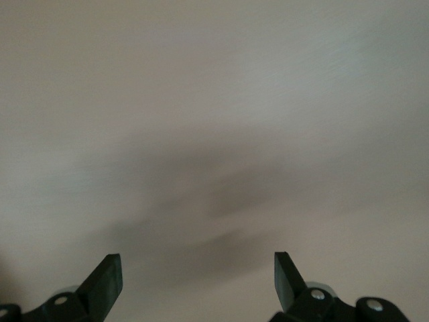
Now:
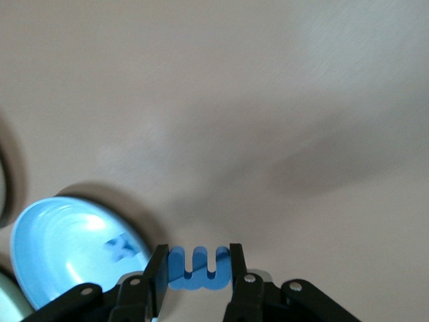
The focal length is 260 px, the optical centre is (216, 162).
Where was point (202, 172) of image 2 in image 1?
[103, 203]
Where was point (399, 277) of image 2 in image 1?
hidden
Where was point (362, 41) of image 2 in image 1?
[256, 82]
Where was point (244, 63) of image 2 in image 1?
[148, 93]
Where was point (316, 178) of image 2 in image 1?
[219, 211]
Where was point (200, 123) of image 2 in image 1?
[101, 151]
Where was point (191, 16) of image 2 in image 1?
[94, 42]
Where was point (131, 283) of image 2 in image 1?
on the gripper
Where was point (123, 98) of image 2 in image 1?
[15, 120]
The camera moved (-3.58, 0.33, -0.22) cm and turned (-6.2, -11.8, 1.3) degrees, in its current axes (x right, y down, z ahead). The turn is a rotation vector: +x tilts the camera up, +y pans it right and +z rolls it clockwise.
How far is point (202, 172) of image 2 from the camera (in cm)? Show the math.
Match in image 1: (103, 203)
Lens distortion: small
With the camera's turn undone = (103, 203) rotated by (6.2, 11.8, -1.3) degrees = (164, 175)
Disparity in x = 164 − 202 = -38 px
Pixels from centre = 164 − 216 = -52 px
Depth = (focal length × move right − pixels from centre × move ahead) / disparity = (260 × (-3.58) − (-52) × (-0.22)) / (-38) = (-930.8 − 11.44) / (-38) = -942.24 / (-38) = 24.8 cm
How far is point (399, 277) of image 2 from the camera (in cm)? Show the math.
Match in image 1: hidden, so can't triangulate
Depth ≈ 21.8 cm
